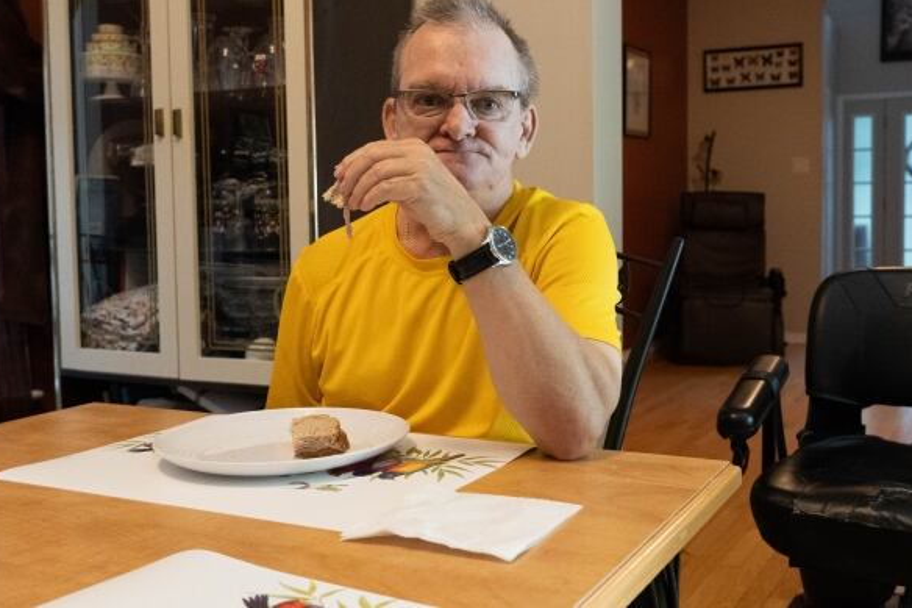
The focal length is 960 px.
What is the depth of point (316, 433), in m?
0.991
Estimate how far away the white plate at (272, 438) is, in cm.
107.0
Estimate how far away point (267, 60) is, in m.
2.705
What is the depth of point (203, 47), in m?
2.721
